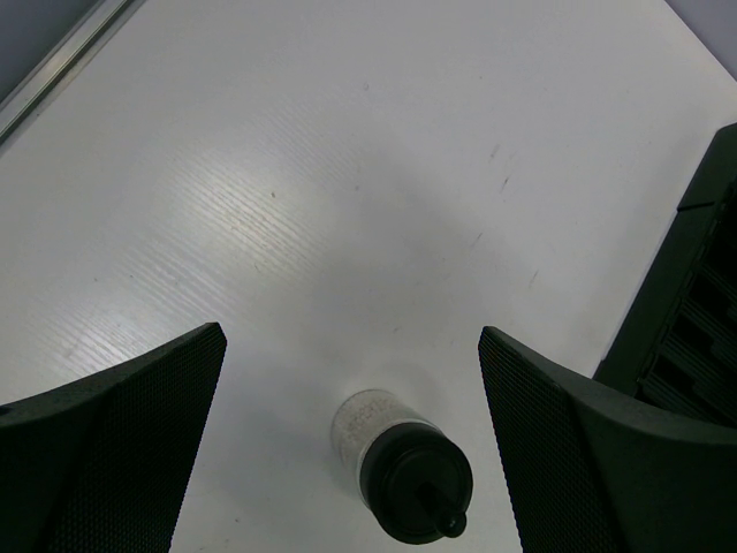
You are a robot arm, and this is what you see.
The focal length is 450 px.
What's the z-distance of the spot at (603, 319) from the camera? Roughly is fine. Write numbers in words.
Four hundred ten millimetres.
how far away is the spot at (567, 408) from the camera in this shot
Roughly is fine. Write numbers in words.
Eighty-three millimetres.
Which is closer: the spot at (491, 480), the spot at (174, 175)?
The spot at (174, 175).
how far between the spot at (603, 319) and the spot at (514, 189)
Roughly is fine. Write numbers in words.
One hundred forty-seven millimetres.
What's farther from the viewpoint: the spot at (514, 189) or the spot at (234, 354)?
The spot at (514, 189).
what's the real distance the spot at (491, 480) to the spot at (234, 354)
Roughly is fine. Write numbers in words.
Two hundred thirty-eight millimetres.
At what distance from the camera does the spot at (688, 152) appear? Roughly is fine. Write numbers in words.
Four hundred thirty-nine millimetres.
